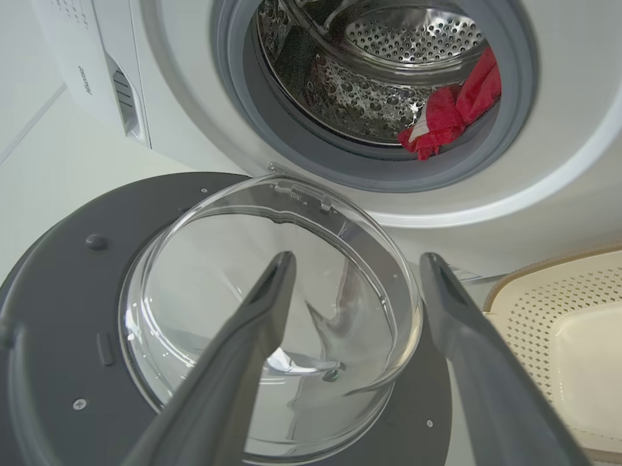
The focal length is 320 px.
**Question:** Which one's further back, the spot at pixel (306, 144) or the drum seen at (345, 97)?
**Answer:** the drum seen at (345, 97)

